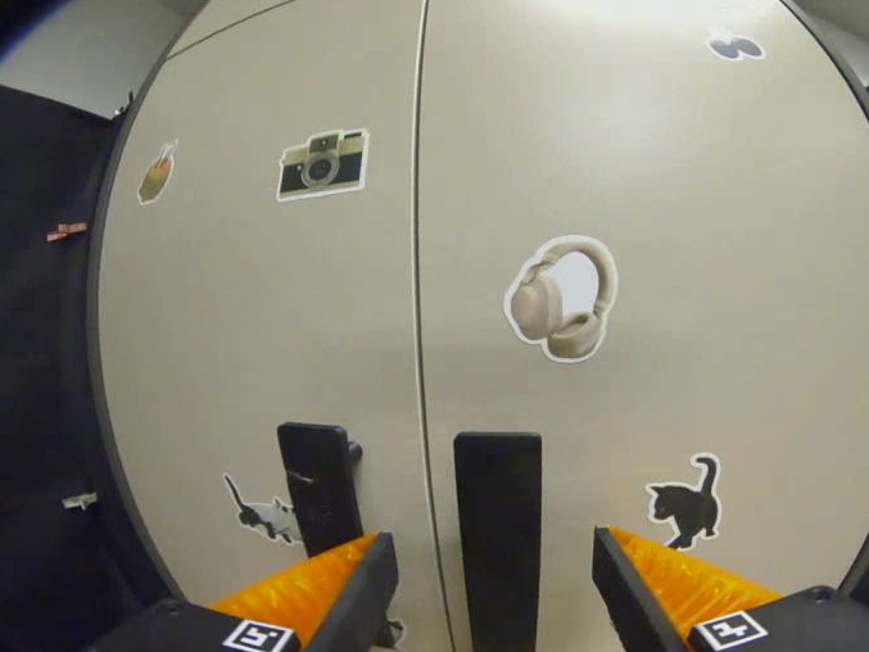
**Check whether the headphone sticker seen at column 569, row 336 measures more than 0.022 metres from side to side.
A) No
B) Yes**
B) Yes

